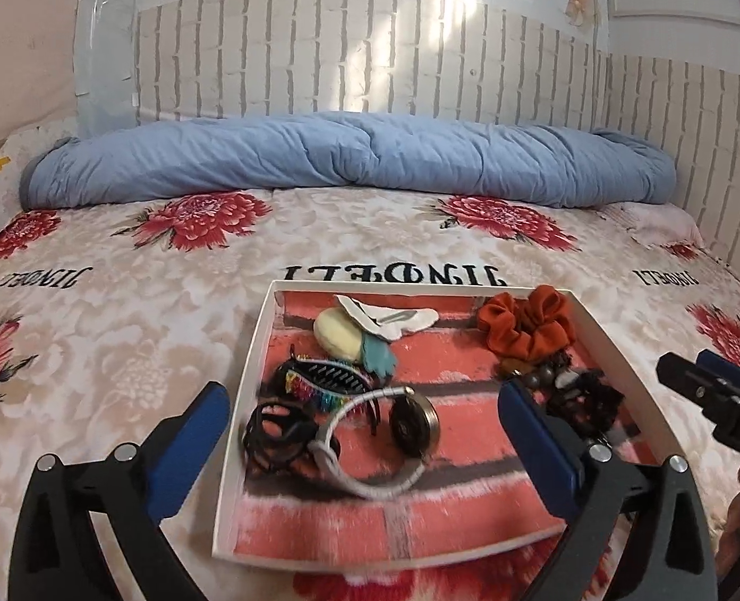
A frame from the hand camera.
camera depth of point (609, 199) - 0.686 metres.
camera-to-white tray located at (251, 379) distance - 0.212 metres.
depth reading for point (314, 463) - 0.186 metres.
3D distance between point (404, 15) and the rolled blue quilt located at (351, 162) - 0.664 metres.
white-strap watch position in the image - (405, 426)
